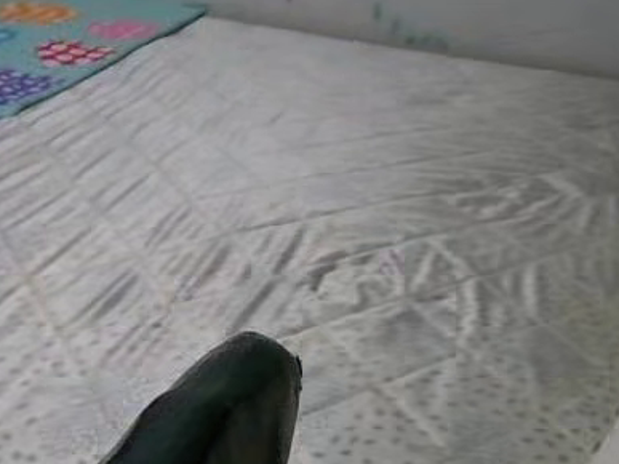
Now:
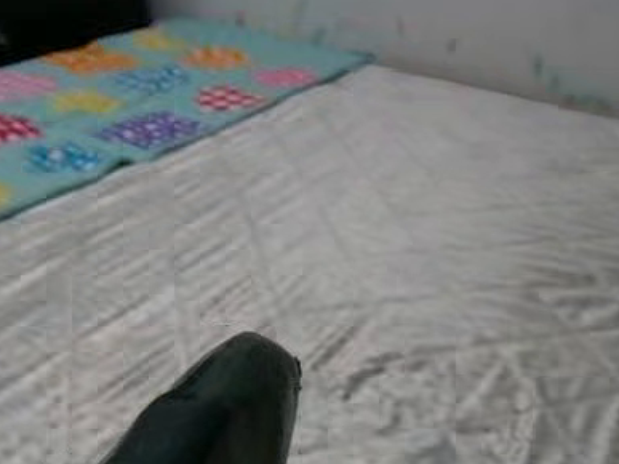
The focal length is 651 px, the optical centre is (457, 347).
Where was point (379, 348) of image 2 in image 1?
[326, 250]
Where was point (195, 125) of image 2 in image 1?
[47, 80]
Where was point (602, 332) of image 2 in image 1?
[502, 220]
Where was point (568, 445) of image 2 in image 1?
[505, 299]
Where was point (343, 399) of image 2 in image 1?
[312, 290]
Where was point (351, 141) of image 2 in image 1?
[221, 88]
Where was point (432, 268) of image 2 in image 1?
[344, 186]
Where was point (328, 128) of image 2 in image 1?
[192, 77]
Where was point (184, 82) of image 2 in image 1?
[11, 37]
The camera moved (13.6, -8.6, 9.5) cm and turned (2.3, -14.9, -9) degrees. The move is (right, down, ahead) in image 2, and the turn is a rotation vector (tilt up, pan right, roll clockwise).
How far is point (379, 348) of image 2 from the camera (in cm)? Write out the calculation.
In image 1: (326, 250)
Lens distortion: small
With the camera's turn undone = (326, 250) rotated by (-2.3, 14.9, 9) degrees = (511, 272)
Parallax in x = 511 - 379 = 132 px
Pixels from centre = 511 - 457 = 54 px
Depth = (focal length * move right - pixels from centre * move ahead) / parallax = (651 * 13.6 - 54 * 9.5) / 132 = (8853.6 - 513) / 132 = 8340.6 / 132 = 63.2 cm
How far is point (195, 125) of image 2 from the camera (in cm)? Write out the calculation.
In image 1: (47, 80)
Lens distortion: small
With the camera's turn undone = (47, 80) rotated by (-2.3, 14.9, 9) degrees = (295, 96)
Parallax in x = 295 - 195 = 100 px
Pixels from centre = 295 - 457 = -162 px
Depth = (focal length * move right - pixels from centre * move ahead) / parallax = (651 * 13.6 - (-162) * 9.5) / 100 = (8853.6 - (-1539)) / 100 = 10392.6 / 100 = 103.9 cm
